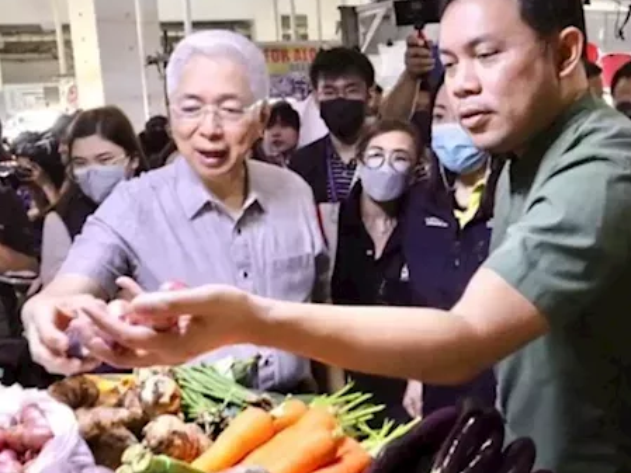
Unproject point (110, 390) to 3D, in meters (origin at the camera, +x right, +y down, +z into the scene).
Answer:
(-0.43, 0.32, 1.99)

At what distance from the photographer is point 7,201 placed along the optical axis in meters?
3.64

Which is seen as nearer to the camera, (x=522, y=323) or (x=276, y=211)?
(x=522, y=323)

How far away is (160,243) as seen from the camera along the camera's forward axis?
2.27m

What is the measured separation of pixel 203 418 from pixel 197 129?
2.25 feet

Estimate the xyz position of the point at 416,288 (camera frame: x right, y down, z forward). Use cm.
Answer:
(30, 15, 286)

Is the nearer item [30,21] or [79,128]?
[79,128]

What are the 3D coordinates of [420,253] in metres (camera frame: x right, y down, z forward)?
(0.31, 0.05, 2.86)

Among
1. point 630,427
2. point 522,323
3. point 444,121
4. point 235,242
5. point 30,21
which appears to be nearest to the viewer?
point 522,323

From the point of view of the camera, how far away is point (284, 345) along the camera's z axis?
1.27 m

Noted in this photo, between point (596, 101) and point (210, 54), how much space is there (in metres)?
1.01

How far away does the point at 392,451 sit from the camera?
1.51 meters

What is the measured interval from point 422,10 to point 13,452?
3.07 meters

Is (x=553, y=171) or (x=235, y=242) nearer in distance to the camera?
(x=553, y=171)

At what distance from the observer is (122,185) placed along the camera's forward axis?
7.72 ft

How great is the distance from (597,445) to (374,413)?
0.67 meters

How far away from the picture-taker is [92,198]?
3.74 meters

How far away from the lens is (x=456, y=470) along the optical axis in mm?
1427

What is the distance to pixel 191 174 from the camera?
2.32m

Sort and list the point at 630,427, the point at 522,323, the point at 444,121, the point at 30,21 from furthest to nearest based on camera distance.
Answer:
the point at 30,21
the point at 444,121
the point at 630,427
the point at 522,323

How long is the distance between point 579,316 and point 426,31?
3437 millimetres

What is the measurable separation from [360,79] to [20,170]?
5.45ft

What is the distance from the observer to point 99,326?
1.33 m
